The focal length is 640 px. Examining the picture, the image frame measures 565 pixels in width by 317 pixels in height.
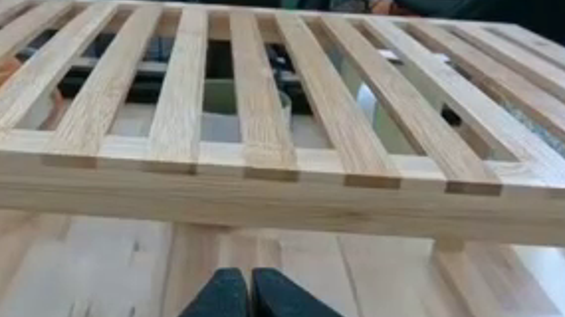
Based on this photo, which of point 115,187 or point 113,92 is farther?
point 113,92

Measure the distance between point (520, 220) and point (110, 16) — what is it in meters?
0.24

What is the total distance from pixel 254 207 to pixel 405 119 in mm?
74

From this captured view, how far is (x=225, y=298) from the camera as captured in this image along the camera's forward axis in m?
0.09

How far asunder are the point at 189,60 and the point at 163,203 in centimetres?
11.1

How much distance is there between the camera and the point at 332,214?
0.18 m

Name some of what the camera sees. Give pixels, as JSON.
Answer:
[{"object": "rack", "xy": [203, 82]}]

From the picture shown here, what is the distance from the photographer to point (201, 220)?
0.582 feet

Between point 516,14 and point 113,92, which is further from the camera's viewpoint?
point 516,14

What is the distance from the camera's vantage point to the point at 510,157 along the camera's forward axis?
0.676ft

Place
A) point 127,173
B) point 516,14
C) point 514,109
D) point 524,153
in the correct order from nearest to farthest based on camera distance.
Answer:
point 127,173 < point 524,153 < point 514,109 < point 516,14

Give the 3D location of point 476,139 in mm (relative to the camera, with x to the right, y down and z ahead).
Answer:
(68, -6, 243)

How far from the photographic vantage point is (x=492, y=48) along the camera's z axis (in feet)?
1.15

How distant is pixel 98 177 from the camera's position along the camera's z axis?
0.17m

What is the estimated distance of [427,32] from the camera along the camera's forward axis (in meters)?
0.37

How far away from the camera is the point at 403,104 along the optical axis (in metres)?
0.25

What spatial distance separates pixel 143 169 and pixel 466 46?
23.5cm

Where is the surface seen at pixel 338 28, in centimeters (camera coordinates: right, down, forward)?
(2.8, -7.0, 36.1)
